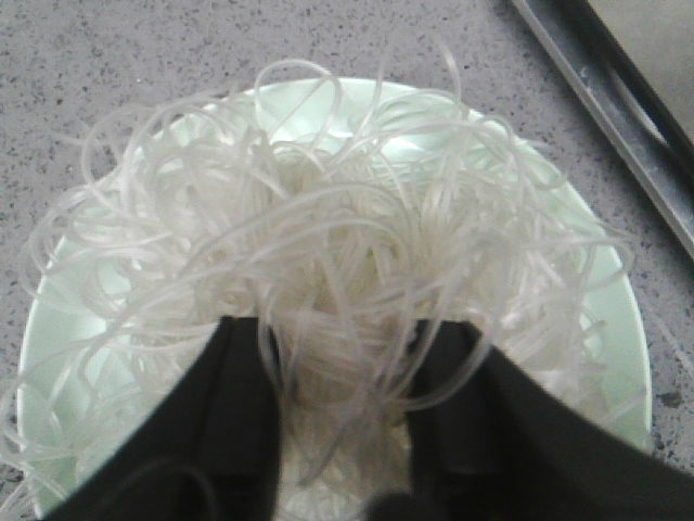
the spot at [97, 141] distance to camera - 0.20 m
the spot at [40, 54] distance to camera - 0.21 m
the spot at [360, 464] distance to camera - 0.11 m
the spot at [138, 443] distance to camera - 0.08 m
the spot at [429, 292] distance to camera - 0.12 m
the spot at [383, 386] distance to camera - 0.10 m
